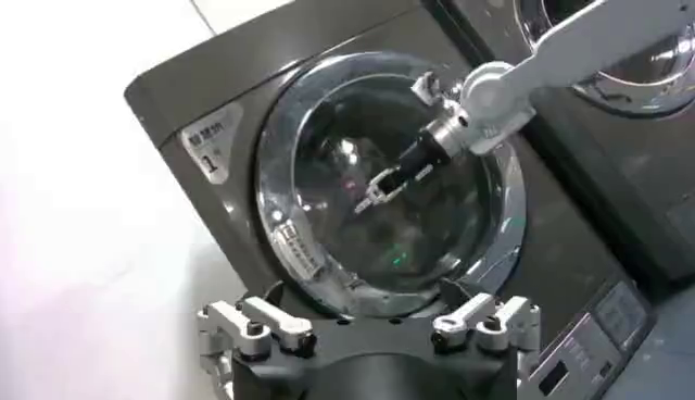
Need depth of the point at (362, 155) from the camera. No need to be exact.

29 inches.

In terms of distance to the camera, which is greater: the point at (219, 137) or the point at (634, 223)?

The point at (634, 223).

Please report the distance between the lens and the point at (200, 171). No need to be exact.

25 inches.

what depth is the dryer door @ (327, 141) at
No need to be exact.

28 inches.

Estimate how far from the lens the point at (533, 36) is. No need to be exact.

36 inches.

